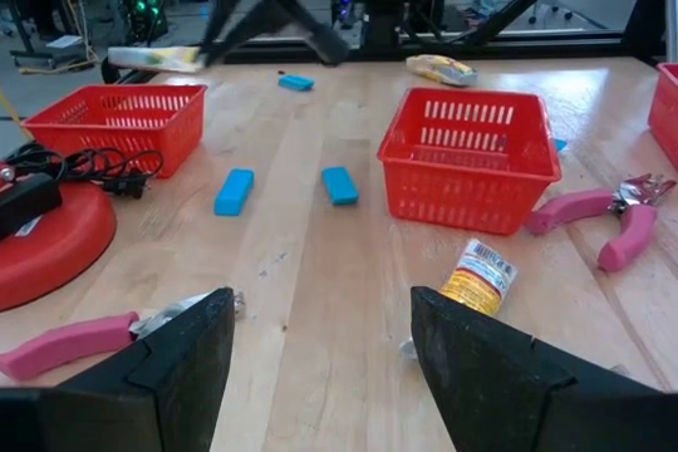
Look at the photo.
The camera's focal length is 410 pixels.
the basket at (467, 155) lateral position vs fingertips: Right by 16 centimetres
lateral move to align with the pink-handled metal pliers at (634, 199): Right by 25 centimetres
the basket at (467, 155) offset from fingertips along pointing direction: 29 centimetres
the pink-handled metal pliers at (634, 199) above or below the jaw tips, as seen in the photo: Above
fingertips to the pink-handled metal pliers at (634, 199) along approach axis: 19 centimetres
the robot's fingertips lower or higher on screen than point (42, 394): Higher
